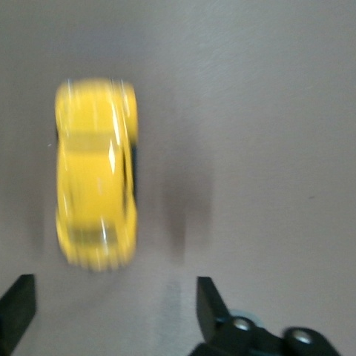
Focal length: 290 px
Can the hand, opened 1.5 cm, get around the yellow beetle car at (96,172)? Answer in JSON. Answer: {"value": false}
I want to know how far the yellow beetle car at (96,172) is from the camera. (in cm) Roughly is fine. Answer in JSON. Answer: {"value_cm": 13}
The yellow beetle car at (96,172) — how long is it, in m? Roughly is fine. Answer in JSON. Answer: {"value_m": 0.12}
